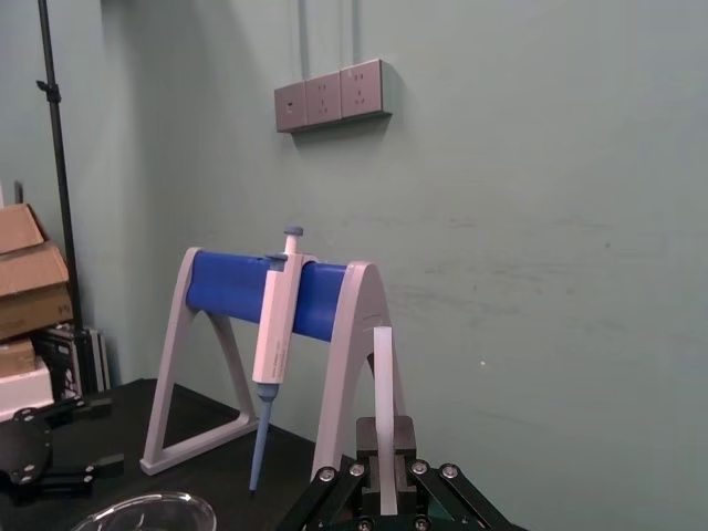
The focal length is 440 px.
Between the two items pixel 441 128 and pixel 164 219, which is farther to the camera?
pixel 164 219

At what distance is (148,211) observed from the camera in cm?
131.0

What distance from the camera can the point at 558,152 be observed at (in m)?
0.619

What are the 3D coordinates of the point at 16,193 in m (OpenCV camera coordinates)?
(-1.539, -0.358, 1.940)

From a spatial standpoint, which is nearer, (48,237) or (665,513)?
(665,513)

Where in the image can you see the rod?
(382, 375)

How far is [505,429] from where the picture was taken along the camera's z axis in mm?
717

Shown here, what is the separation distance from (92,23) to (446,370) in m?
1.518

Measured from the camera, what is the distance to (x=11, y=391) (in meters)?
1.422

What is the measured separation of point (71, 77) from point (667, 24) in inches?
68.28

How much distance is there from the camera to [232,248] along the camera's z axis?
1.087 metres

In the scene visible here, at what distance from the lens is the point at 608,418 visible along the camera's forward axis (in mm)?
621

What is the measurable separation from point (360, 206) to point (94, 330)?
47.50 inches

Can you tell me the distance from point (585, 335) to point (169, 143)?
111.9cm

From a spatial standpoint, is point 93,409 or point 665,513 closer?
point 93,409

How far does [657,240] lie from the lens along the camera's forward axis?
56.1 cm

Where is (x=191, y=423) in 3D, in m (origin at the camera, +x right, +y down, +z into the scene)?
(-0.254, 0.230, 0.662)

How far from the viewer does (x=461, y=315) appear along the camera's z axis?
738mm
